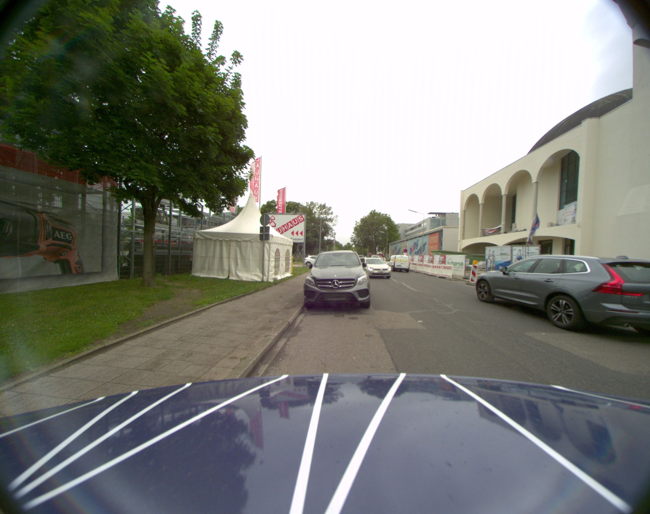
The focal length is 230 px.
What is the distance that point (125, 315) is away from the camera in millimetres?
5021

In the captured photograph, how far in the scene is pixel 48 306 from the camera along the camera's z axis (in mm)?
5369

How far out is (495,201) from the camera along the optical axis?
3297 cm

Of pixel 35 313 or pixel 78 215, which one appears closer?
pixel 35 313

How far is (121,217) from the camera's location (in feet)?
28.7

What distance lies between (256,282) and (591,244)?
2293 cm

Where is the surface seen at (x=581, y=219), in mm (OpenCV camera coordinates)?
(18268, -2855, 16333)

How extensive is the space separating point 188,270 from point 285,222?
1142 cm

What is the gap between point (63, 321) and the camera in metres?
4.50

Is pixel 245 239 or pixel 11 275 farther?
pixel 245 239

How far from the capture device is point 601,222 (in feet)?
51.5

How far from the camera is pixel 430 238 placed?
46663 millimetres

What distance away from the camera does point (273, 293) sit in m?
9.44

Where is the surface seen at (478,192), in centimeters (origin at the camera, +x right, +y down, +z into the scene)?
(1998, -874, 2993)

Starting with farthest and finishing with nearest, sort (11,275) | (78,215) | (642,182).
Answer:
(642,182) → (78,215) → (11,275)

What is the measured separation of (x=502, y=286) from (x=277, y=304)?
6.91 m

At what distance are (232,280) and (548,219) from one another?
27852mm

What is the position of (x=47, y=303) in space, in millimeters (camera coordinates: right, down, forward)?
(-6776, 1073, 5537)

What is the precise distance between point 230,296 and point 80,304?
138 inches

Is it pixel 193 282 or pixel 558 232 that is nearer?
pixel 193 282

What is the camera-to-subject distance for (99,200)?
7.98m

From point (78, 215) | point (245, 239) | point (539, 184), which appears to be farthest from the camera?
point (539, 184)

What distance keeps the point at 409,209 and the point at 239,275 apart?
98.7 ft
